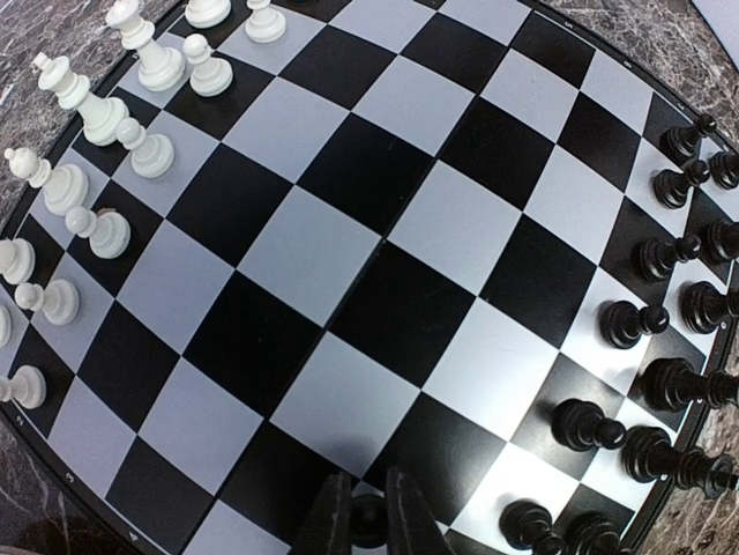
> What distance is there between pixel (336, 465) and pixel (515, 34)?
Options: 8.3 cm | 34.7 cm | 4.0 cm | 16.9 cm
16.9 cm
> which one is more distant pixel (515, 34) or pixel (336, 465)
Options: pixel (515, 34) | pixel (336, 465)
pixel (515, 34)
> Pixel (626, 316) — depth?
Options: 10.2 cm | 14.7 cm
10.2 cm
> From where this photo was taken, how far away is pixel (433, 19)?
Options: 13.2 cm | 2.3 cm | 7.4 cm | 4.1 cm
13.2 cm
> Is pixel (666, 146) farther from the camera than pixel (355, 526)?
Options: No | Yes
Yes
> What is the depth value of pixel (602, 110)?
Options: 7.2 cm | 12.5 cm | 4.2 cm | 21.6 cm
12.5 cm
